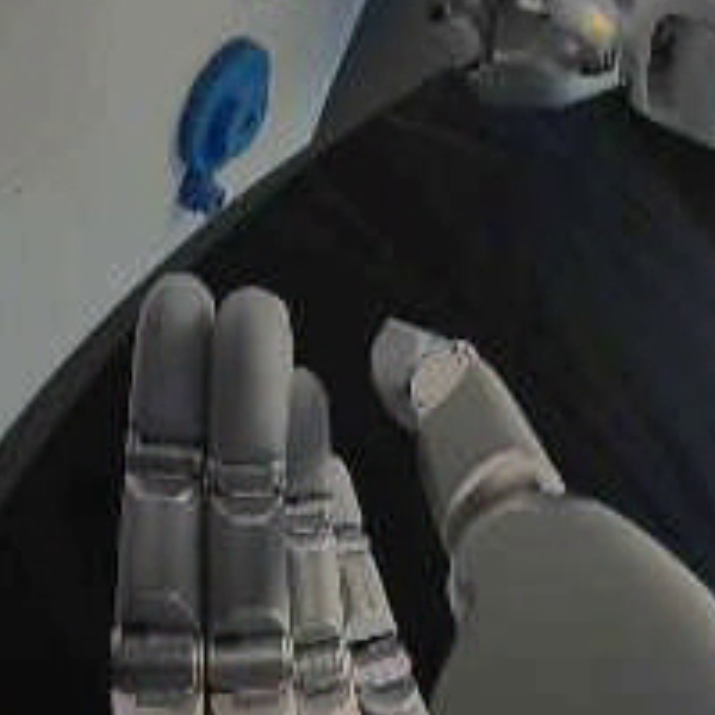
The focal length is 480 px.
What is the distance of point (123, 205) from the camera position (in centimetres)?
22.4

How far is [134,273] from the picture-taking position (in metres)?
0.265

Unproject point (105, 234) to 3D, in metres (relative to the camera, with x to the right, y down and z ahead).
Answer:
(-0.119, -0.052, 0.221)

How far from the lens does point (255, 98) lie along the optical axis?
0.254 meters

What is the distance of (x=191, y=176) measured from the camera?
10.33 inches

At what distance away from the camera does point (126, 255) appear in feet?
0.819

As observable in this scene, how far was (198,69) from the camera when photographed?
0.220 meters

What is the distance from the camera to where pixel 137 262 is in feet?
0.865

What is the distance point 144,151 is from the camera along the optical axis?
21.8cm

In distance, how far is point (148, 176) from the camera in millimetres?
231
